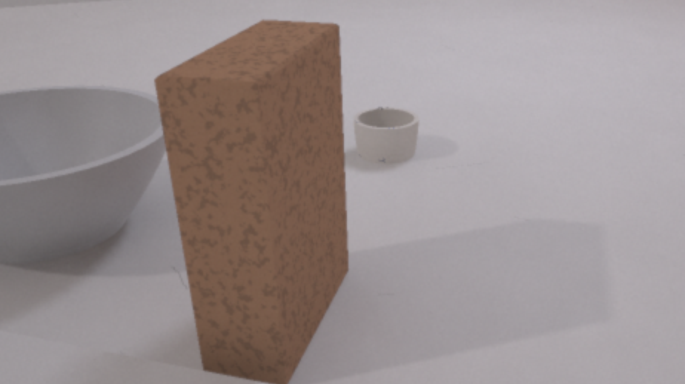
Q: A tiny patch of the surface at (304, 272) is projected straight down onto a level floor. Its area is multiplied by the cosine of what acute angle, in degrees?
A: 90
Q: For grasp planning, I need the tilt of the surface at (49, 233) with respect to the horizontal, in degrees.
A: 56
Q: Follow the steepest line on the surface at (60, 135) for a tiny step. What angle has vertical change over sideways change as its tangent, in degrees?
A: 58
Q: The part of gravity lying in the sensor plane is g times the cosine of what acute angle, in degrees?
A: 25
